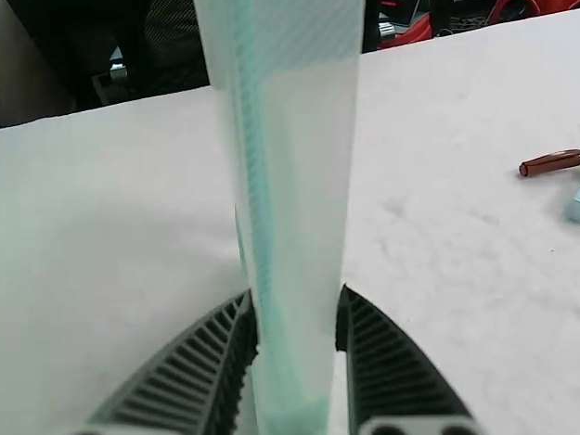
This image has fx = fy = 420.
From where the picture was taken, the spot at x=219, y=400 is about 0.092 m away.
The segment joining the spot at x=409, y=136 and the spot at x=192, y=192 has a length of 0.201 m.
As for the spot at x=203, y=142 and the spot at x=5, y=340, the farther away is the spot at x=203, y=142.
